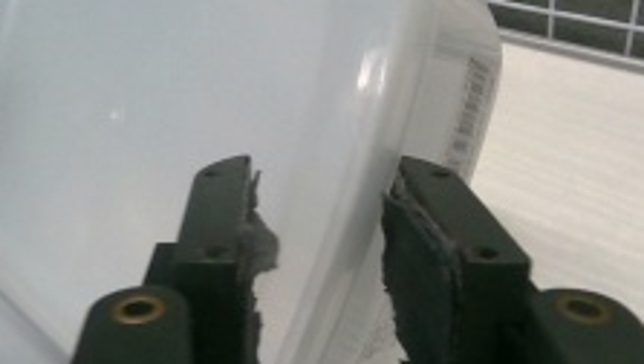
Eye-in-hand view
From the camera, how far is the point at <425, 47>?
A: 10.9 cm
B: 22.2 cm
A
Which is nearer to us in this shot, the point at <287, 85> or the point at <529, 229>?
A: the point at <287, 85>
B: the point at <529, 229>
A
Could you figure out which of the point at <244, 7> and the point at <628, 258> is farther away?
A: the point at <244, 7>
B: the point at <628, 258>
B
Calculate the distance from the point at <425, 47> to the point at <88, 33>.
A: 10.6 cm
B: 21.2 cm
A
